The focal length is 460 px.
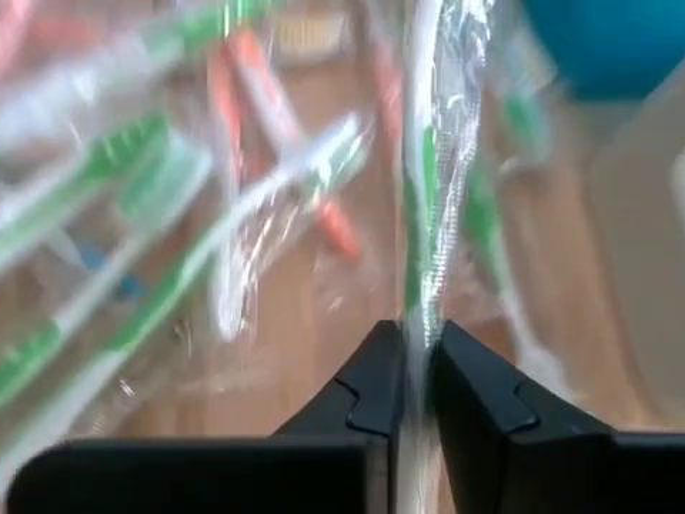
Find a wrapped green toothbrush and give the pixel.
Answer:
(427, 200)

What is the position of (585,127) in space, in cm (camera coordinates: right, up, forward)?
(11.2, 5.9, 20.3)

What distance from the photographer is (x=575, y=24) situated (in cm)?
17.7

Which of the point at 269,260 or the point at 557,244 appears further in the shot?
the point at 557,244

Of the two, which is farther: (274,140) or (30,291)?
(274,140)

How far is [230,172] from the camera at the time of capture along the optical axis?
15.4 centimetres

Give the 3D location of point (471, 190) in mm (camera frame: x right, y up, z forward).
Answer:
(50, 26, 176)

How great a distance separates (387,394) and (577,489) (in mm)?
32

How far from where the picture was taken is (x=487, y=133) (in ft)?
0.62

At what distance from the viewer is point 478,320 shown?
162mm

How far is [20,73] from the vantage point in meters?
0.15

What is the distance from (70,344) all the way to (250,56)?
112 millimetres

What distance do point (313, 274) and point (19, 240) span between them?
84 mm

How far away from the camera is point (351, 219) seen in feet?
0.55

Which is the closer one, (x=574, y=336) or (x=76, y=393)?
(x=76, y=393)

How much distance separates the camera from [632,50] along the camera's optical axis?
0.551ft

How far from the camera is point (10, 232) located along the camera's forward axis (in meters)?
0.13

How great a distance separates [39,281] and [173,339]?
3.8cm
